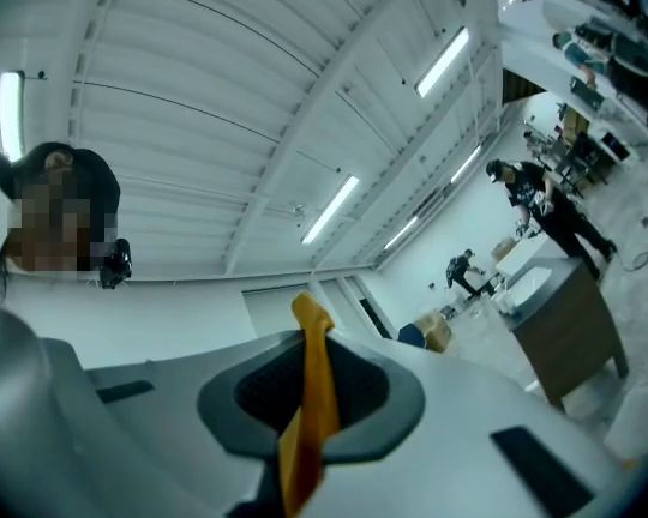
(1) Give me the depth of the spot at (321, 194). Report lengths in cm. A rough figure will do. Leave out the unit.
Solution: 238
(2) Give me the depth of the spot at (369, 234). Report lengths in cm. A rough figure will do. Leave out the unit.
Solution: 419
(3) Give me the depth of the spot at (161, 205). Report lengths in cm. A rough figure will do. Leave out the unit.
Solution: 138
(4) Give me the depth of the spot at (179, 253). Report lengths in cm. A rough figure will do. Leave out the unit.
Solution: 202
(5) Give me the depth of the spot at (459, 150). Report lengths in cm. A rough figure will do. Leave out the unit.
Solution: 289
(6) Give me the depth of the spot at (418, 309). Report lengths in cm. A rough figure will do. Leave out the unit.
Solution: 479
